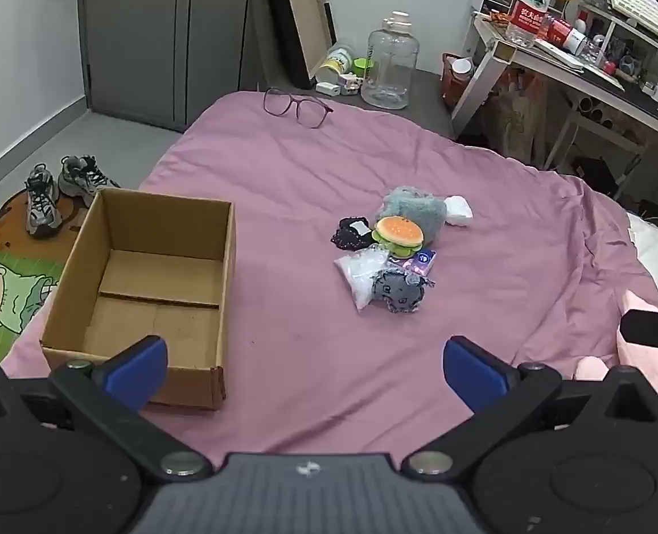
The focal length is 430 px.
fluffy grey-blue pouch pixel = (411, 207)
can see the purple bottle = false
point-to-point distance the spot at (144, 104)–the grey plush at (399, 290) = 146.4 cm
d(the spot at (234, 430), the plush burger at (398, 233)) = 29.5 cm
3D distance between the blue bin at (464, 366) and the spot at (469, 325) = not in frame
